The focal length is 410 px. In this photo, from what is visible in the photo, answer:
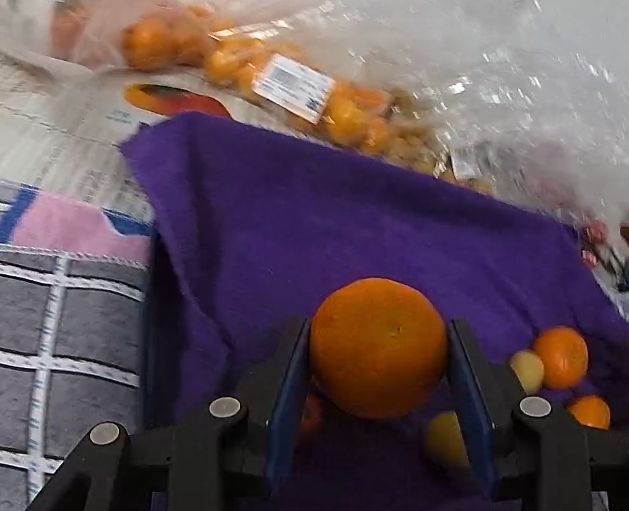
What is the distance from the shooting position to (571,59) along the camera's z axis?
0.267 metres

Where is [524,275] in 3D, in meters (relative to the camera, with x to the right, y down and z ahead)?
(0.167, 0.019, 0.300)

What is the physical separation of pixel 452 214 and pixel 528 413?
23.7cm

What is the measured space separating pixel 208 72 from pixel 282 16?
0.075 m

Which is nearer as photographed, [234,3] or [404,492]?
[404,492]

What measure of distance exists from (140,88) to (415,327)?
10.16 inches

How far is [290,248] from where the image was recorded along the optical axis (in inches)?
8.72

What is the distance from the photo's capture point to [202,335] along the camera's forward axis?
0.155m

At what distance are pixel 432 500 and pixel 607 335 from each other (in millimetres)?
212

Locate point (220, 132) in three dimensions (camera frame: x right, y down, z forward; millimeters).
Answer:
(-52, -64, 210)

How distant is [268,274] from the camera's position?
20.3 cm

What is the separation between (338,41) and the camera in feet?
0.979

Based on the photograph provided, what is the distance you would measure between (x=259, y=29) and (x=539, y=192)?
0.299 m

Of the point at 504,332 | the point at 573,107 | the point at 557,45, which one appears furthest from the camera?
the point at 557,45

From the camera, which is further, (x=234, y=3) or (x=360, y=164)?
(x=234, y=3)

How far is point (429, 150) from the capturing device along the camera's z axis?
0.323m

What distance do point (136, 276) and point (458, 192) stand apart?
0.731ft

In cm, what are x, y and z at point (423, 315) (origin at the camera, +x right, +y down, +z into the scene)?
(2.9, 1.6, 10.8)

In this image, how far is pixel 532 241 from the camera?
1.040ft

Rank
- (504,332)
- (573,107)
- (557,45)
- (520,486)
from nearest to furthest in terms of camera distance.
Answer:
(520,486) → (504,332) → (573,107) → (557,45)

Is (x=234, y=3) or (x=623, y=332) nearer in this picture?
(x=623, y=332)

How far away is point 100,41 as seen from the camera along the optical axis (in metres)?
0.212

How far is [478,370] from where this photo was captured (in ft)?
0.289
